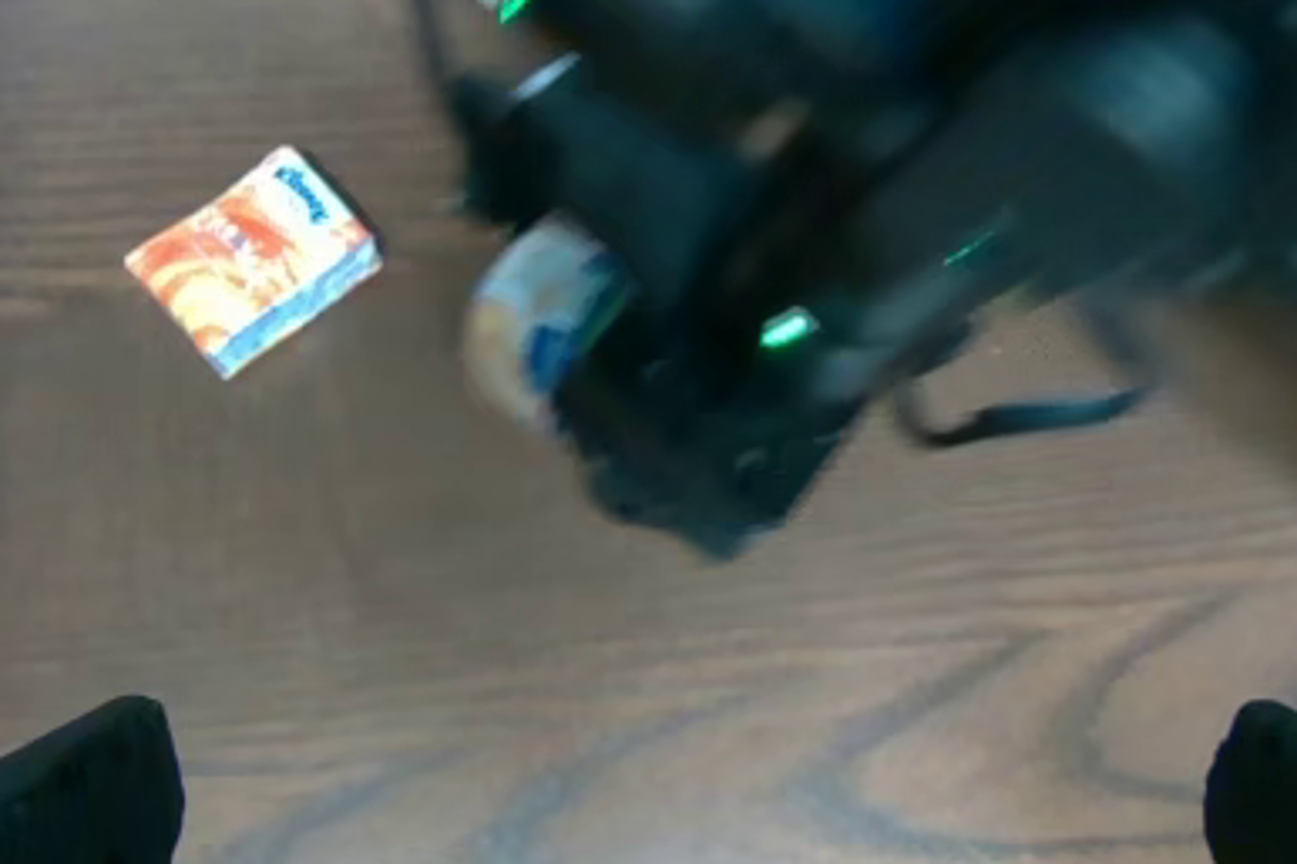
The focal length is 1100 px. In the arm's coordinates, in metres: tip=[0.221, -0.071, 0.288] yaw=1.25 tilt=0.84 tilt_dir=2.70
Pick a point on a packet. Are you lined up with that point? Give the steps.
Packet: at (253, 263)
Where the gripper would land, going straight down: (567, 790)
Offset right in the image: about -0.120 m
Offset up in the image: about 0.174 m
Image right, in the arm's axes = (cos(yaw), sin(yaw)) = (cos(1.25), sin(1.25)) = (0.315, 0.949)
Image up, in the arm's axes = (-sin(yaw), cos(yaw)) = (-0.949, 0.315)
Move = offset right * image right + offset up * image up = -0.120 * (0.315, 0.949) + 0.174 * (-0.949, 0.315) = (-0.203, -0.059) m
Goal = tip + move = (0.221, -0.071) + (-0.203, -0.059) = (0.018, -0.130) m
Distance to move = sqrt((-0.203)^2 + (-0.059)^2) = 0.211 m
Lined up (within 0.02 m)? 0.211 >= 0.02, so no
